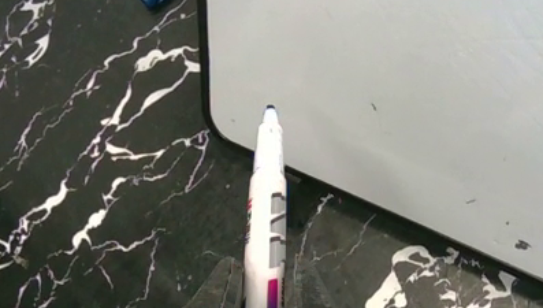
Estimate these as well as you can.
Question: Is it the case that the spot at pixel column 430, row 15 lies farther from the camera than the white marker located at column 271, row 181? Answer yes or no.
Answer: Yes.

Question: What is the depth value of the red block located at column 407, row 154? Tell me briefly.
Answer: I can't see the red block here.

Question: Camera distance of the spot at pixel column 55, row 216? Answer in a sentence.
Answer: Measured from the camera, the spot at pixel column 55, row 216 is 381 mm away.

Question: Depth reading at the spot at pixel column 438, row 44? Answer in a sentence.
Answer: The range from the camera to the spot at pixel column 438, row 44 is 238 mm.

